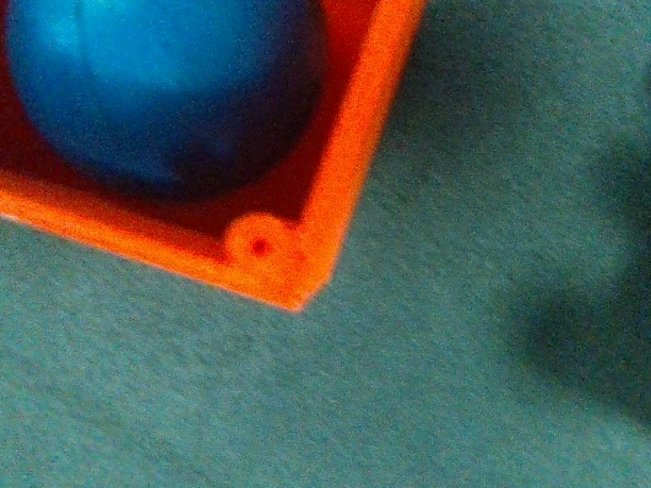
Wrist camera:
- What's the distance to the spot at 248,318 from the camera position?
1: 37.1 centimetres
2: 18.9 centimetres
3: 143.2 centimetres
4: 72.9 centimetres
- 2
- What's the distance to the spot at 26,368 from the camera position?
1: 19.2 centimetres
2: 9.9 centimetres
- 1
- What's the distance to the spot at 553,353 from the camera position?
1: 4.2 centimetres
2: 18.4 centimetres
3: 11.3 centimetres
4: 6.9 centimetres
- 2
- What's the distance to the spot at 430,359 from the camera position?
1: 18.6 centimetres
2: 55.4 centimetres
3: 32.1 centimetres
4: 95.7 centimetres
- 1
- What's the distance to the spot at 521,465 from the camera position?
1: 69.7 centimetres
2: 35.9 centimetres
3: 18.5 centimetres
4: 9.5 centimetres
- 3
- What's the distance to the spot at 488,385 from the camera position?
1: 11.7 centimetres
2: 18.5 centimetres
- 2
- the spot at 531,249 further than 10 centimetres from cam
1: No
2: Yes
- 2
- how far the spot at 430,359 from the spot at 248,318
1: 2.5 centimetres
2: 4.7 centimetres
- 2
